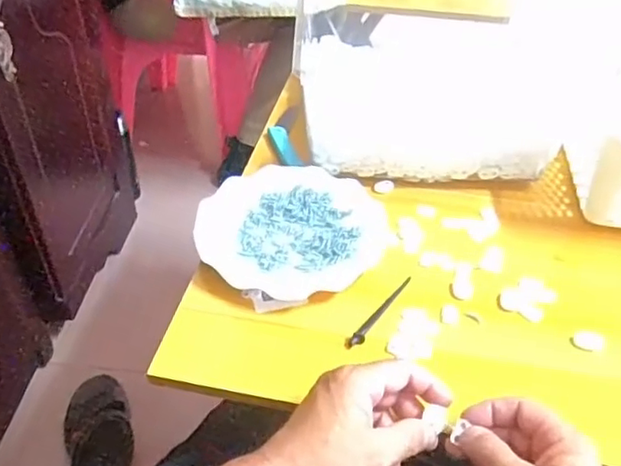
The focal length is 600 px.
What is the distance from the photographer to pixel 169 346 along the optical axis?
1.636 feet

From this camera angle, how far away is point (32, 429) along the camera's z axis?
0.988 meters

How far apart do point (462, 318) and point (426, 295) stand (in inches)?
1.51

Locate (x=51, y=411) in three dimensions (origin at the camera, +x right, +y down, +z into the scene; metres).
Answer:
(-0.447, 0.307, 1.015)

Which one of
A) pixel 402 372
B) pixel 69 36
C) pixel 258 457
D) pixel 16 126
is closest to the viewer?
pixel 258 457

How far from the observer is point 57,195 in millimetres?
970

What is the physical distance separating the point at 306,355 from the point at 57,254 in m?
0.646

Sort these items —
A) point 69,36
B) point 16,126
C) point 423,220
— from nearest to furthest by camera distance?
point 423,220 → point 16,126 → point 69,36

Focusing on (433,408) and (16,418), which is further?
(16,418)

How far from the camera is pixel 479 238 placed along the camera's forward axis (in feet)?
2.000

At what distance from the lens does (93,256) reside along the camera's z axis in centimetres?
113.1

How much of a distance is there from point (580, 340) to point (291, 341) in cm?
24.6

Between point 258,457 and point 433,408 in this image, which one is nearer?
point 258,457

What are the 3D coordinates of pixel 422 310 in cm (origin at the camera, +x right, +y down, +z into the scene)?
(10.0, 7.0, 53.9)

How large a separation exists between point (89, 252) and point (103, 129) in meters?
0.236

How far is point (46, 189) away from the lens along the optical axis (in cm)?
93.9

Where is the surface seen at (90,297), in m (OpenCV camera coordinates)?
(-0.415, 0.122, 1.112)

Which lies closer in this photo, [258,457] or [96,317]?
[258,457]

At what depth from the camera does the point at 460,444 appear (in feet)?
1.378

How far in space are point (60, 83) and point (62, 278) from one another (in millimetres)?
325

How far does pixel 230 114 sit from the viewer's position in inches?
55.16

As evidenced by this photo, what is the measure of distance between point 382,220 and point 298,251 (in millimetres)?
89

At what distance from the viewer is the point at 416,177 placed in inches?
26.33
